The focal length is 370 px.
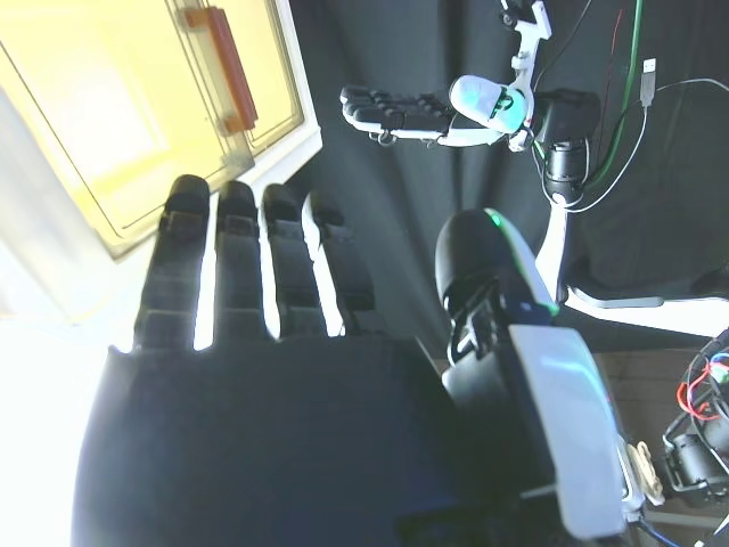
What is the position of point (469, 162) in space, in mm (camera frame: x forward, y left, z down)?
(747, -214, -272)

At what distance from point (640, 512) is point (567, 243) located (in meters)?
0.34

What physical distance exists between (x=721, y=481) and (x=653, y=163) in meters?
0.64

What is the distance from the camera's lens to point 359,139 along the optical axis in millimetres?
755

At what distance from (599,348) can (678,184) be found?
0.49 meters

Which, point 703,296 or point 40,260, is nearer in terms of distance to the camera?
point 40,260

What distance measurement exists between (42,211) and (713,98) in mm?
925

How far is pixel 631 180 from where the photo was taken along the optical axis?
0.72 metres

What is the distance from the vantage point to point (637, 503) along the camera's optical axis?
0.31 metres

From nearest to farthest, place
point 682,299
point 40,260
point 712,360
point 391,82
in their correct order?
1. point 40,260
2. point 712,360
3. point 682,299
4. point 391,82

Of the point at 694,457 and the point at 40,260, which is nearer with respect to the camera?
the point at 40,260

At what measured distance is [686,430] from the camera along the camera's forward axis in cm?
31.8

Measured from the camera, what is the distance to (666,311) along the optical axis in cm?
41.1

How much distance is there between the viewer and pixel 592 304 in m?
0.50

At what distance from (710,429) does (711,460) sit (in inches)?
1.24

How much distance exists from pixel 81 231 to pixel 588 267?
0.61 meters

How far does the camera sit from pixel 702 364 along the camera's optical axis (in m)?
0.28

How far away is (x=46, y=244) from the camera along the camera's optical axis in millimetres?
122

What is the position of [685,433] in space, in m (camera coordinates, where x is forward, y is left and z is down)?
(0.318, -0.295, 0.129)

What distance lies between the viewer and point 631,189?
0.73m

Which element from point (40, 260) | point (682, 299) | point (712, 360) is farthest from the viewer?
point (682, 299)

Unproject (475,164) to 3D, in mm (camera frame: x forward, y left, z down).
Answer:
(747, -225, -267)

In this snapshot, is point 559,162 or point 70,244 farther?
point 559,162
